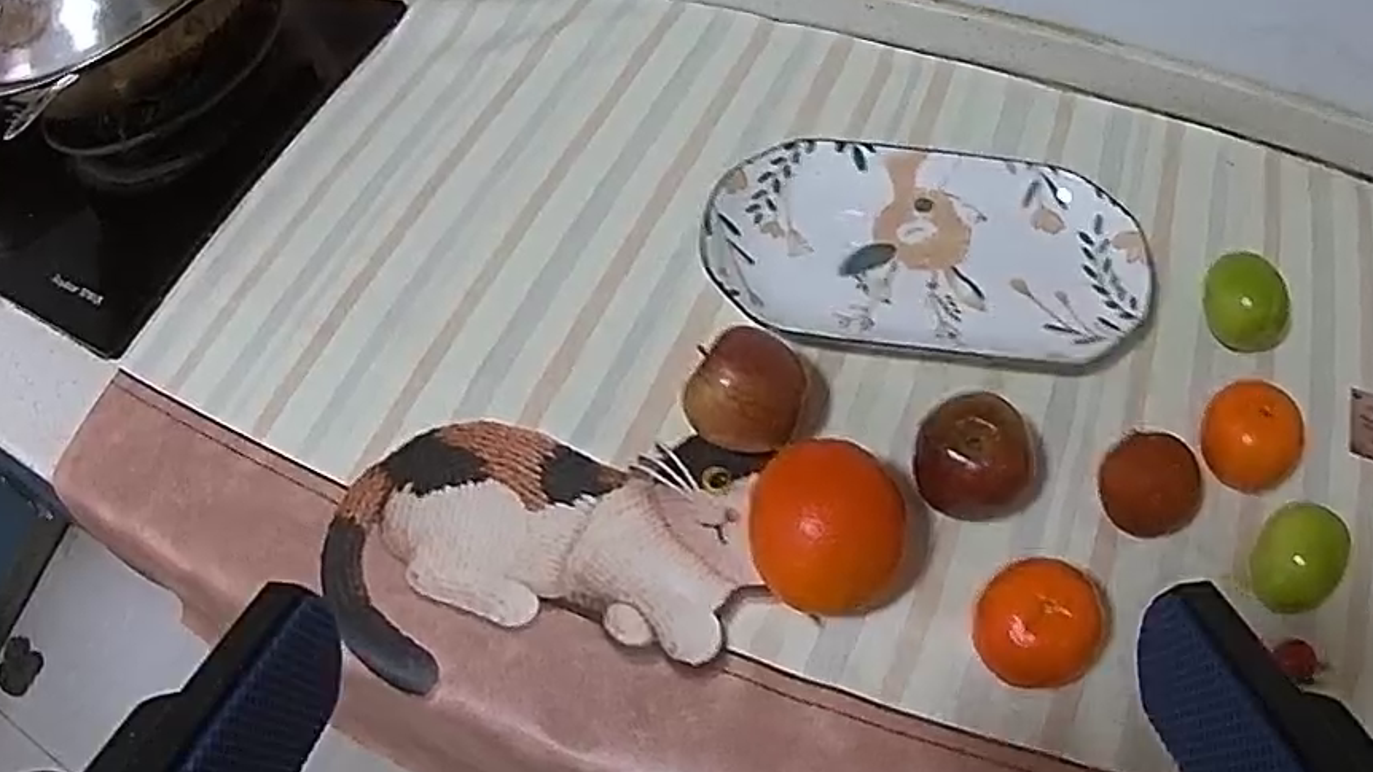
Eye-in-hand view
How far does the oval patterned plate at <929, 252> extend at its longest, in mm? 285 mm.
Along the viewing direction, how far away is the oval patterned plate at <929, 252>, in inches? 23.9 in.
